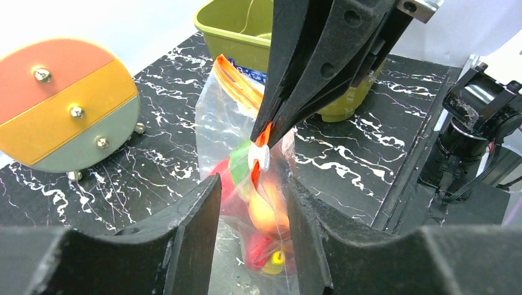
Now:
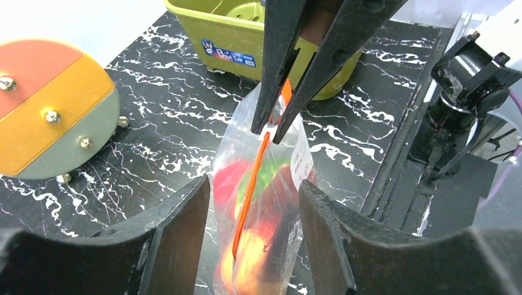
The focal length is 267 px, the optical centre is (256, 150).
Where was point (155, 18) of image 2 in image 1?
[180, 41]
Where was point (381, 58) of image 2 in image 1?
[392, 88]
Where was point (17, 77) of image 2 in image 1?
[53, 70]
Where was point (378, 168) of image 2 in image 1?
[388, 190]
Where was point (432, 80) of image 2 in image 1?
[442, 111]
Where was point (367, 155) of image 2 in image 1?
[377, 176]
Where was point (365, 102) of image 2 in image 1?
[376, 127]
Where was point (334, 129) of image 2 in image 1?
[345, 150]
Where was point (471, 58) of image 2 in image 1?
[482, 87]
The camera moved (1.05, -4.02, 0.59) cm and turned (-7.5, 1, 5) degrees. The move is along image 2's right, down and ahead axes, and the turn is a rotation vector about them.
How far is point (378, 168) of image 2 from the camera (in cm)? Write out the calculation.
In image 1: (388, 190)
Lens distortion: small
Without the rotation = (388, 190) rotated by (7.5, -1, -5) degrees = (383, 143)
Disparity in y = 143 − 168 = -25 px
Pixels from centre = 143 − 150 = -7 px
Depth = (focal length × move down − pixels from centre × move ahead) / disparity = (267 × (-4.02) − (-7) × 0.59) / (-25) = (-1073.34 − (-4.13)) / (-25) = -1069.21 / (-25) = 42.8 cm
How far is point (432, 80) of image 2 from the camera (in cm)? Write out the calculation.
In image 1: (442, 111)
Lens distortion: small
Without the rotation = (442, 111) rotated by (7.5, -1, -5) degrees = (435, 59)
Disparity in y = 59 − 80 = -21 px
Pixels from centre = 59 − 150 = -91 px
Depth = (focal length × move down − pixels from centre × move ahead) / disparity = (267 × (-4.02) − (-91) × 0.59) / (-21) = (-1073.34 − (-53.69)) / (-21) = -1019.65 / (-21) = 48.6 cm
